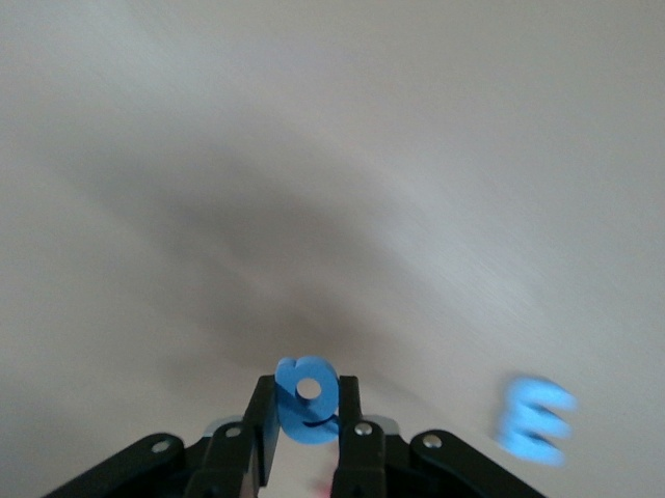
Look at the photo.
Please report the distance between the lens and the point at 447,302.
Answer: 18.8 centimeters
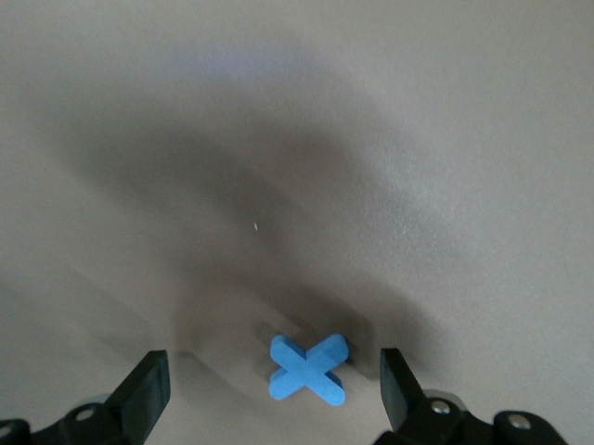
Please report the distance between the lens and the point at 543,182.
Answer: 13.6 centimeters
